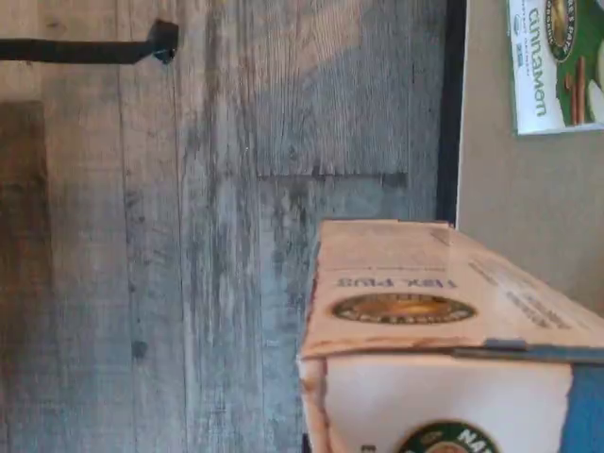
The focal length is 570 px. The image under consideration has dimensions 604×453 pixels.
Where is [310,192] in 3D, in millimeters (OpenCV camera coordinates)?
(0, -39, 500)

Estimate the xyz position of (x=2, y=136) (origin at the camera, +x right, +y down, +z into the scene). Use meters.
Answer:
(-0.267, -0.087, 0.497)

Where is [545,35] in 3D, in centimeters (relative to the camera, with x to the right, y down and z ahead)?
(14.2, -12.1, 34.5)

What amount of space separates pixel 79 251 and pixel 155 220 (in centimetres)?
7.3

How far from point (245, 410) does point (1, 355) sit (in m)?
0.226

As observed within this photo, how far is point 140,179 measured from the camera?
0.500 m

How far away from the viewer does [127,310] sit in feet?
1.681

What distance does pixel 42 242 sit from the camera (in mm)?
506

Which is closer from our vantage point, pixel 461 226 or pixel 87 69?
pixel 461 226

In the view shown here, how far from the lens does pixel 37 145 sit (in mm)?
497

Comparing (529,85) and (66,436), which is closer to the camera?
(529,85)

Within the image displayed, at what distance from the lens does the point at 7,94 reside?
0.493 metres

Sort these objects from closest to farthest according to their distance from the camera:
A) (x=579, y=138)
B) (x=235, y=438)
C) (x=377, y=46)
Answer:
(x=579, y=138) < (x=377, y=46) < (x=235, y=438)

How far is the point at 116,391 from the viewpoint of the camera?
0.520m

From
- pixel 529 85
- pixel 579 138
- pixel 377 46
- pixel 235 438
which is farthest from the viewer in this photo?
pixel 235 438

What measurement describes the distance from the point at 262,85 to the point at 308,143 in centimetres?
6.3

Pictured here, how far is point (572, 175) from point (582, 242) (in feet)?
0.165

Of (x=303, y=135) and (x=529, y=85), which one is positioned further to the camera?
(x=303, y=135)

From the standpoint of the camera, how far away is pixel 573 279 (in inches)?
16.80

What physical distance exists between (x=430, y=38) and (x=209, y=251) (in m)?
0.265

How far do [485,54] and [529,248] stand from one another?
14.5 centimetres

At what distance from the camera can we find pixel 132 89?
1.616 ft

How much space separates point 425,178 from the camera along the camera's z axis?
19.62 inches
